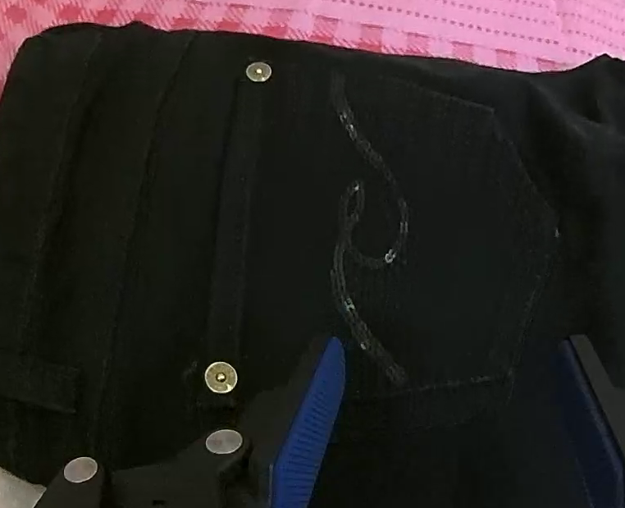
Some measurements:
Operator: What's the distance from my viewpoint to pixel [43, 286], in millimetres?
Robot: 146mm
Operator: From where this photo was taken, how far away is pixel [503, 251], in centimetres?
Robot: 17.7cm
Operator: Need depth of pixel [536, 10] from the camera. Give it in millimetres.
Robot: 281mm
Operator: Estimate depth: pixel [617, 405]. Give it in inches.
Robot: 3.0in
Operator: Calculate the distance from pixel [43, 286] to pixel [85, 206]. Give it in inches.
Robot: 1.2in
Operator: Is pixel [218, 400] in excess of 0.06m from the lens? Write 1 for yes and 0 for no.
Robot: 1
